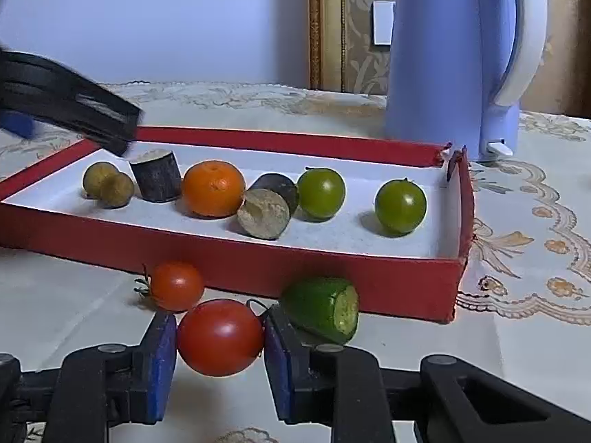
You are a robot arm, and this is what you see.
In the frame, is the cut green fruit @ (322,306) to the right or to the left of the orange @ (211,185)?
right

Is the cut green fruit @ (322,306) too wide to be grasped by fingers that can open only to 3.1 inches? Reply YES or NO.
NO

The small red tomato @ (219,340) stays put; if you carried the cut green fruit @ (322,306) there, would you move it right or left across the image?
left

